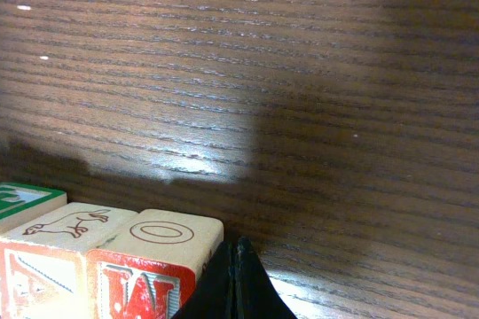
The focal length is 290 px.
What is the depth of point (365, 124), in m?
0.082
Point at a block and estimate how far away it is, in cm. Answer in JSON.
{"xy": [147, 261], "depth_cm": 7.4}
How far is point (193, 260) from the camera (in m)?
0.075
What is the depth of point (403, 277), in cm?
8.7
